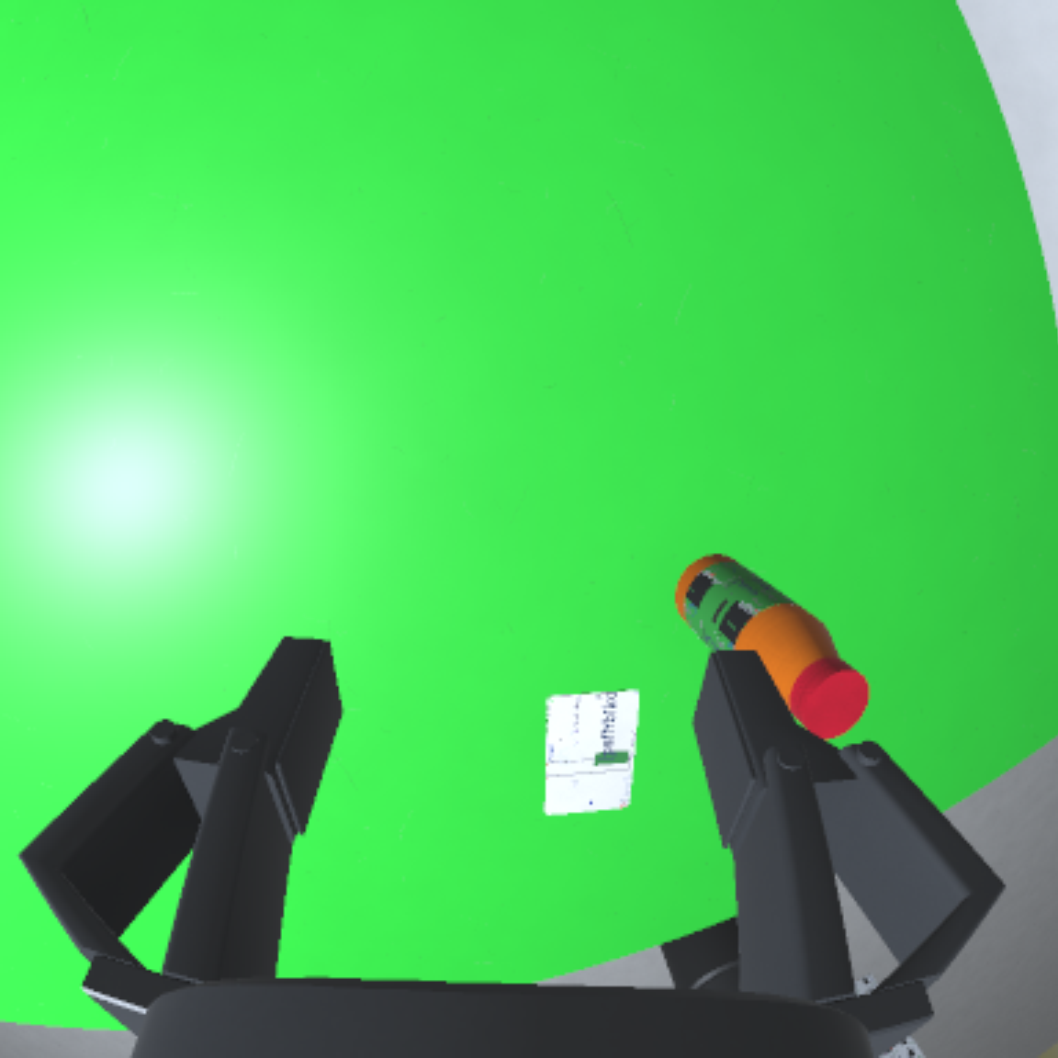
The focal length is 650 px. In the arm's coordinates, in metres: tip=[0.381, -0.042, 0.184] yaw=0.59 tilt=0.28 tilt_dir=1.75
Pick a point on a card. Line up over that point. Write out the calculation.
Card: at (590, 750)
Spot straight below the gripper: (476, 494)
Offset right in the picture ~ 0.068 m
Offset up in the picture ~ -0.153 m
Picture right, in the arm's axes = (cos(yaw), sin(yaw)) = (cos(0.59), sin(0.59)) = (0.831, 0.556)
Picture up, in the arm's axes = (-sin(yaw), cos(yaw)) = (-0.556, 0.831)
Move = offset right * picture right + offset up * picture up = 0.068 * (0.831, 0.556) + (-0.153) * (-0.556, 0.831) = (0.142, -0.089) m
New position = tip + move = (0.381, -0.042) + (0.142, -0.089) = (0.523, -0.131) m
Distance to move = sqrt(0.142**2 + (-0.089)**2) = 0.168 m
Lined up before moving (within 0.02 m)? 0.168 >= 0.02, so no
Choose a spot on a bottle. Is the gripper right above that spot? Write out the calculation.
Bottle: at (778, 635)
Spot straight below the gripper: (476, 494)
Offset right in the picture ~ 0.119 m
Offset up in the picture ~ -0.039 m
Picture right, in the arm's axes = (cos(yaw), sin(yaw)) = (cos(0.59), sin(0.59)) = (0.831, 0.556)
Picture up, in the arm's axes = (-sin(yaw), cos(yaw)) = (-0.556, 0.831)
Move = offset right * picture right + offset up * picture up = 0.119 * (0.831, 0.556) + (-0.039) * (-0.556, 0.831) = (0.121, 0.034) m
New position = tip + move = (0.381, -0.042) + (0.121, 0.034) = (0.502, -0.008) m
Distance to move = sqrt(0.121**2 + 0.034**2) = 0.126 m
Lined up (within 0.02 m)? 0.126 >= 0.02, so no
